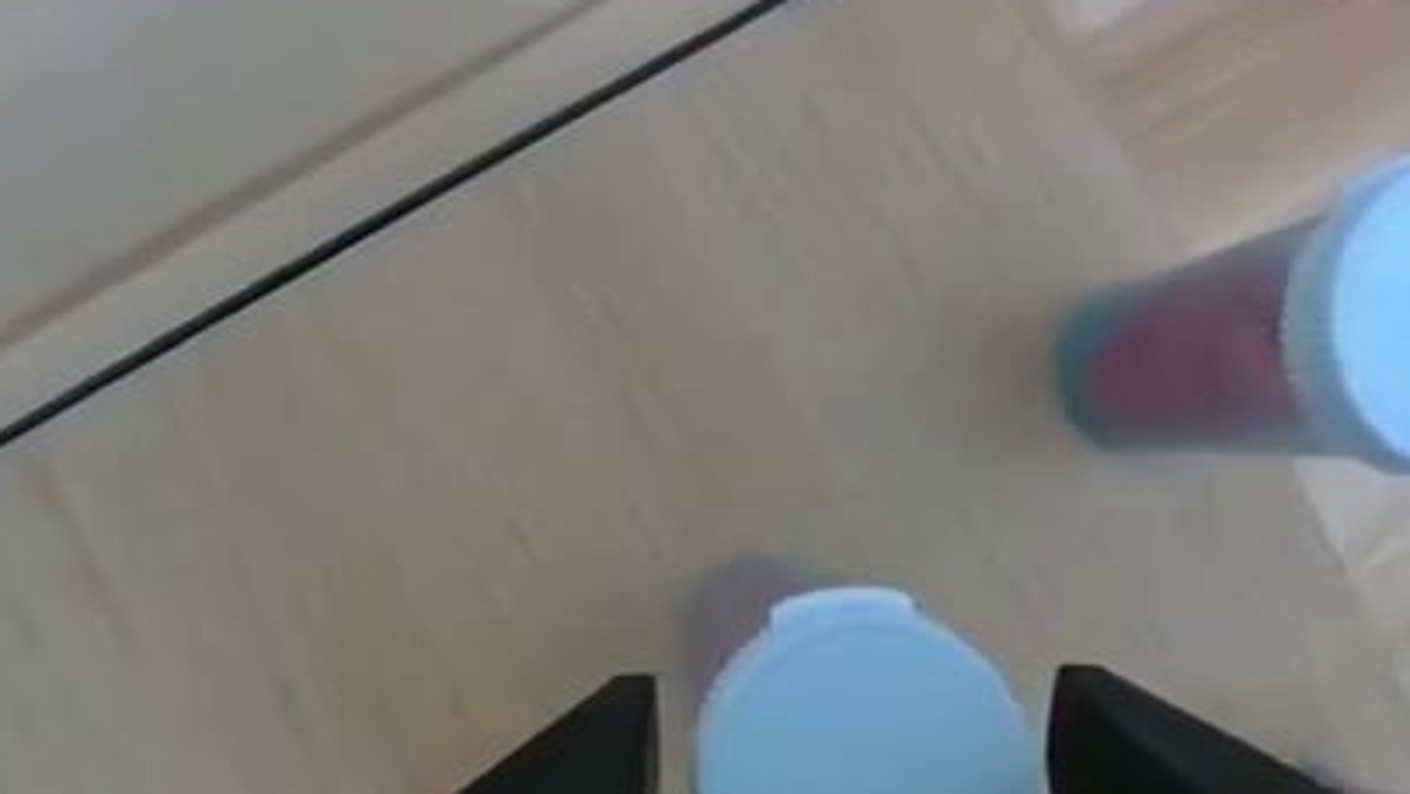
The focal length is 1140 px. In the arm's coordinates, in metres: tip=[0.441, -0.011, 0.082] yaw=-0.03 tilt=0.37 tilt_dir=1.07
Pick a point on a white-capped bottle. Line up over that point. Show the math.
White-capped bottle: at (861, 760)
Where the gripper would land: (854, 719)
Gap right in the picture ≈ -0.004 m
Gap up in the picture ≈ 0.000 m
Picture right, in the arm's axes = (cos(yaw), sin(yaw)) = (cos(-0.03), sin(-0.03)) = (1.000, -0.030)
Picture up, in the arm's axes = (-sin(yaw), cos(yaw)) = (0.030, 1.000)
Move = gap right × picture right + gap up × picture up = -0.004 × (1.000, -0.030) + 0.000 × (0.030, 1.000) = (-0.004, 0.000) m
Target = tip + move = (0.441, -0.011) + (-0.004, 0.000) = (0.437, -0.011) m
Distance to move = √((-0.004)² + 0.000²) = 0.004 m
Lined up already (within 0.02 m)? 0.004 < 0.02, so yes
